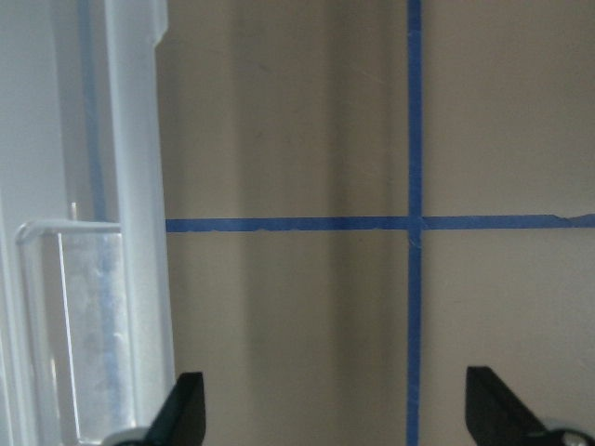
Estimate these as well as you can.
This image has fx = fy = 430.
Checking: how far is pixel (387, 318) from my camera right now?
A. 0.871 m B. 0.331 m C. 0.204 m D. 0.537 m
B. 0.331 m

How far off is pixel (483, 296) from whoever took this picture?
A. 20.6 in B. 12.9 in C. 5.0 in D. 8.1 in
B. 12.9 in

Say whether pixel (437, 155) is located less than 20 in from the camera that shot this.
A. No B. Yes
B. Yes

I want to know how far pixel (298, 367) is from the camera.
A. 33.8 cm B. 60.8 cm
A. 33.8 cm

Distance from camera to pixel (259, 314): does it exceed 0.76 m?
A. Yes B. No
B. No

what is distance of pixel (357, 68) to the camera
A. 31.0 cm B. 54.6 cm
A. 31.0 cm

